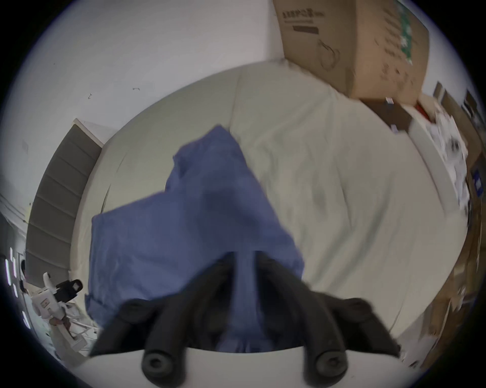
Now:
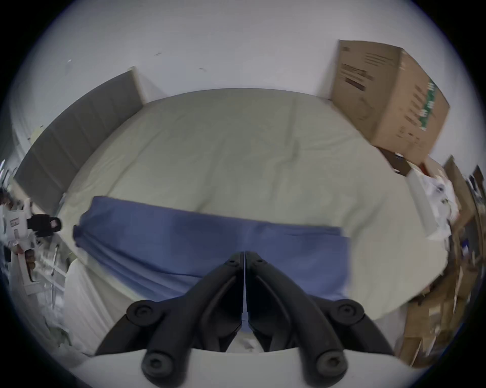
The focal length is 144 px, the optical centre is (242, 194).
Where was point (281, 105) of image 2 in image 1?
[223, 91]
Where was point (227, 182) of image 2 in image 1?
[163, 245]
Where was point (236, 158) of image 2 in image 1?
[167, 204]
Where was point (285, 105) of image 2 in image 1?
[227, 89]
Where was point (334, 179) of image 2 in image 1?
[304, 188]
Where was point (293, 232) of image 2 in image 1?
[243, 301]
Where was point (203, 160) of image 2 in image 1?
[141, 218]
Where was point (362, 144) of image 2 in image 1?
[340, 103]
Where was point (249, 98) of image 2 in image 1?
[186, 99]
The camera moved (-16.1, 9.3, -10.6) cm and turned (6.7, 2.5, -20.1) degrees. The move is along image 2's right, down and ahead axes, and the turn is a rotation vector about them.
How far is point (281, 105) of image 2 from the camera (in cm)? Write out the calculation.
Same point in image 1: (223, 91)
Lens distortion: too large to triangulate
Depth ≈ 62.8 cm
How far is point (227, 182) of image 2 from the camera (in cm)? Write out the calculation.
Same point in image 1: (163, 245)
Lens distortion: too large to triangulate
Depth ≈ 33.3 cm
